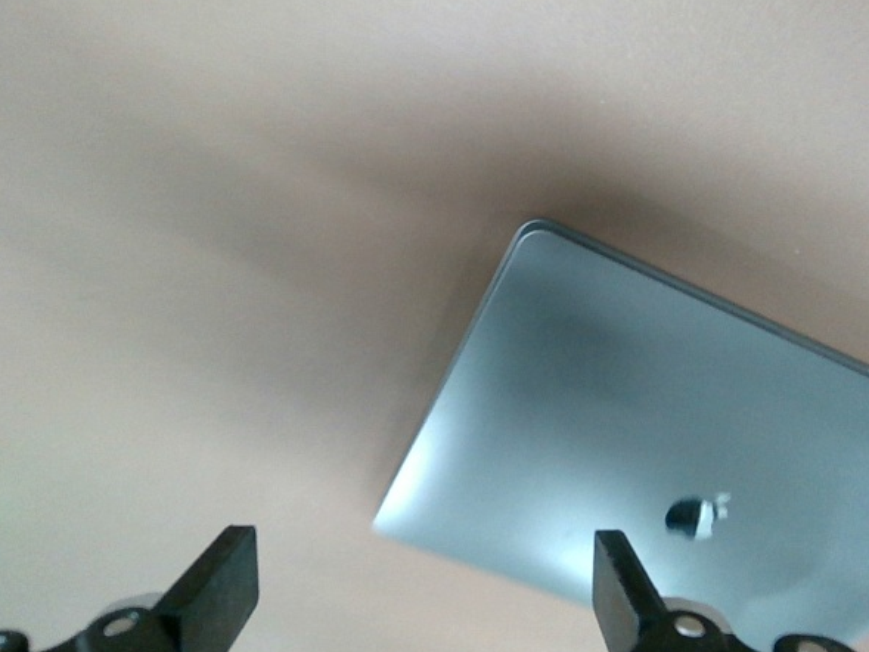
What's the lateral misalignment of the lid at 651,437 relative to the jaws? I need it in centimeters. A rough figure will do. Leave out the unit. Count right as positive. +11
How far ahead of the fingertips, in the direction they point, is the lid at 651,437? I need it in centimeters. A rough figure will do. Leave out the unit. 13
